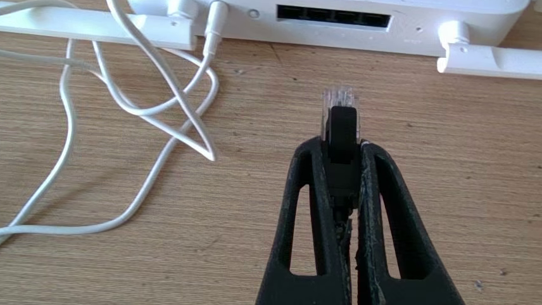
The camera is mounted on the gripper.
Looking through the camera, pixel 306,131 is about 7.7 inches away.
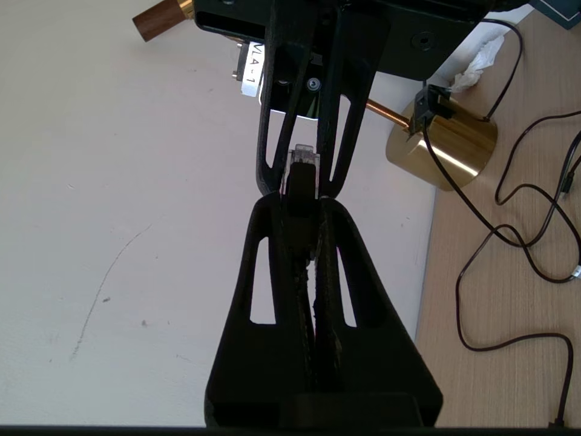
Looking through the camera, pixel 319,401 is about 2.4 inches away.
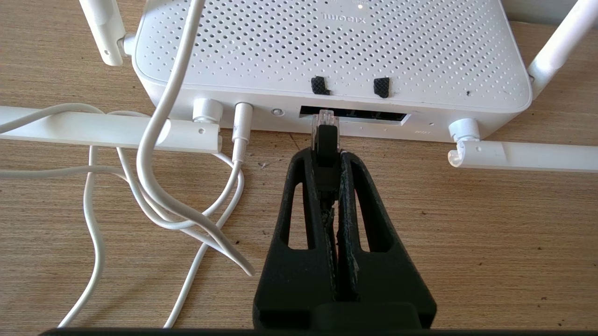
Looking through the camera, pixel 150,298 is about 5.1 inches away.
